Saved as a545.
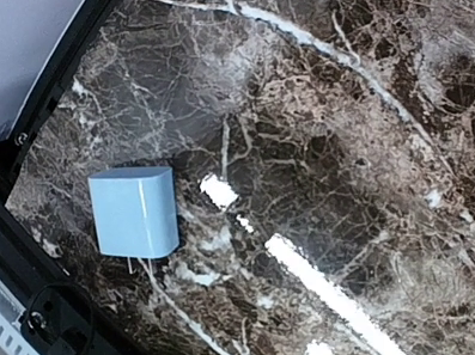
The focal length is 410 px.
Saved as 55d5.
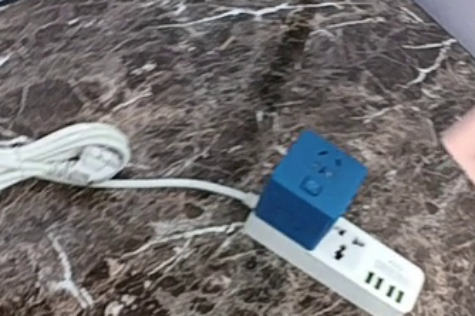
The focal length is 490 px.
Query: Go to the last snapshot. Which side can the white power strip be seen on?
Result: Right
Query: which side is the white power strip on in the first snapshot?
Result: Left
